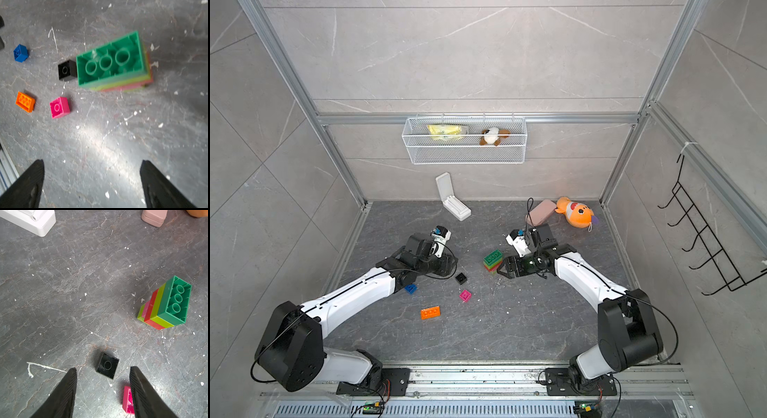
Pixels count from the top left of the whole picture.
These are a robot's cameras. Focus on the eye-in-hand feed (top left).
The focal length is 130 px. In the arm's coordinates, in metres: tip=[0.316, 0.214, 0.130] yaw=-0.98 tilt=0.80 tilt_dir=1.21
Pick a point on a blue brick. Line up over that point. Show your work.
Blue brick: pixel (21, 53)
Spot straight below the gripper: (136, 139)
Error right in the image ≈ -0.279 m
Error up in the image ≈ 0.177 m
Image right, in the arm's axes = (cos(yaw), sin(yaw)) = (cos(-0.98), sin(-0.98)) = (0.557, -0.830)
Image up, in the arm's axes = (-sin(yaw), cos(yaw)) = (0.830, 0.557)
Move = error right · image right + error up · image up = -0.279 · (0.557, -0.830) + 0.177 · (0.830, 0.557) = (-0.008, 0.330) m
New position = tip + move = (0.316, 0.214) + (-0.008, 0.330) = (0.308, 0.544) m
Length of the move = √((-0.008)² + 0.330²) = 0.330 m
Lined up before the move (within 0.02 m)? 0.330 ≥ 0.02, so no
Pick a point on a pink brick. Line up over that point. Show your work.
Pink brick: pixel (59, 106)
Spot straight below the gripper: (136, 139)
Error right in the image ≈ -0.137 m
Error up in the image ≈ 0.045 m
Image right, in the arm's axes = (cos(yaw), sin(yaw)) = (cos(-0.98), sin(-0.98)) = (0.557, -0.830)
Image up, in the arm's axes = (-sin(yaw), cos(yaw)) = (0.830, 0.557)
Move = error right · image right + error up · image up = -0.137 · (0.557, -0.830) + 0.045 · (0.830, 0.557) = (-0.039, 0.139) m
New position = tip + move = (0.316, 0.214) + (-0.039, 0.139) = (0.277, 0.353) m
Length of the move = √((-0.039)² + 0.139²) = 0.144 m
Lined up before the move (within 0.02 m)? 0.144 ≥ 0.02, so no
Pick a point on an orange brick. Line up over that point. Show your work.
Orange brick: pixel (25, 102)
Spot straight below the gripper: (136, 139)
Error right in the image ≈ -0.267 m
Error up in the image ≈ 0.060 m
Image right, in the arm's axes = (cos(yaw), sin(yaw)) = (cos(-0.98), sin(-0.98)) = (0.557, -0.830)
Image up, in the arm's axes = (-sin(yaw), cos(yaw)) = (0.830, 0.557)
Move = error right · image right + error up · image up = -0.267 · (0.557, -0.830) + 0.060 · (0.830, 0.557) = (-0.099, 0.255) m
New position = tip + move = (0.316, 0.214) + (-0.099, 0.255) = (0.217, 0.469) m
Length of the move = √((-0.099)² + 0.255²) = 0.274 m
Lined up before the move (within 0.02 m)? 0.274 ≥ 0.02, so no
